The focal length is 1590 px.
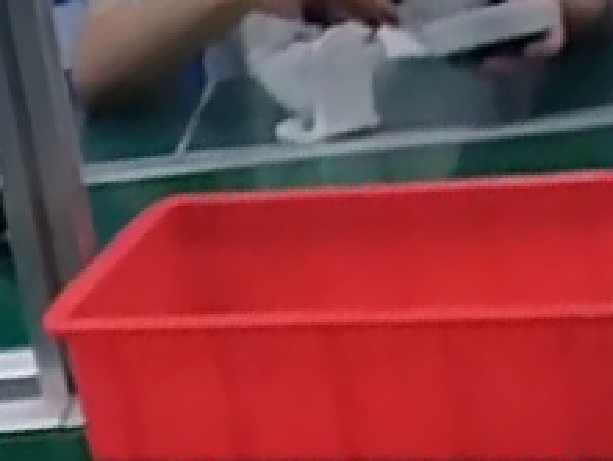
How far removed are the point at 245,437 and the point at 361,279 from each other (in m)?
0.20

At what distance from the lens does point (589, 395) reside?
72.1cm

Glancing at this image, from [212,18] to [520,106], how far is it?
348mm

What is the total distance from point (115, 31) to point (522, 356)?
0.85m

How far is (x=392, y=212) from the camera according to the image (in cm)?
91.7

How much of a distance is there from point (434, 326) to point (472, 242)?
0.644 feet

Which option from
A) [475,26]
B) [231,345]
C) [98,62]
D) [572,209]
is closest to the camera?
[231,345]

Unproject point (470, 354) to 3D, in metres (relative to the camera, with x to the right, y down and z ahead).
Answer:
(0.074, 0.056, 0.721)

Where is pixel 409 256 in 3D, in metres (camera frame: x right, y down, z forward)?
(0.059, 0.015, 0.922)

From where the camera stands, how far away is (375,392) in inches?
28.98

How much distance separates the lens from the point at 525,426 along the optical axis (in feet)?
2.40

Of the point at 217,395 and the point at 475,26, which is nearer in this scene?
the point at 217,395

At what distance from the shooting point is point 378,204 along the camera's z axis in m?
0.92

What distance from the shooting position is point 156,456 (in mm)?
784

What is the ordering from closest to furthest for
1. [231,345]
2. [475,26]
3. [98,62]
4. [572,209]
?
[231,345], [572,209], [475,26], [98,62]

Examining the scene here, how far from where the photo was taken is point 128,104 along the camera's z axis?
5.006 feet

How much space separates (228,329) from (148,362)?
4.7cm

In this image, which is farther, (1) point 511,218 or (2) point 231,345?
(1) point 511,218

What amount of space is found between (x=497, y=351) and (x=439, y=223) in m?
0.20

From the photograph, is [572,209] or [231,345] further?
[572,209]

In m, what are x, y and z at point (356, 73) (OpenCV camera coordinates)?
(0.041, -0.129, 1.317)

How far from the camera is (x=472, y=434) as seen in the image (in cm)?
73.5

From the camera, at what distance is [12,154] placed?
0.86m
